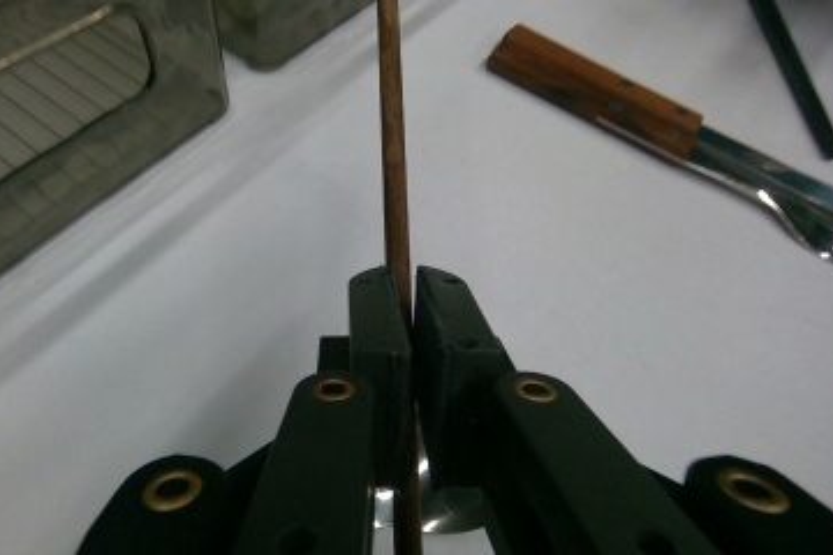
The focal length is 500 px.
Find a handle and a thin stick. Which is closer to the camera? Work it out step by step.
Handle: pixel (598, 95), depth: about 22.5 cm
Thin stick: pixel (394, 156), depth: about 11.9 cm
Compare the depths: 11.9 < 22.5
Closer: thin stick
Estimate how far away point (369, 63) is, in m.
0.237
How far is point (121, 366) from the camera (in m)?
0.155
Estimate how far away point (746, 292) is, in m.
0.190
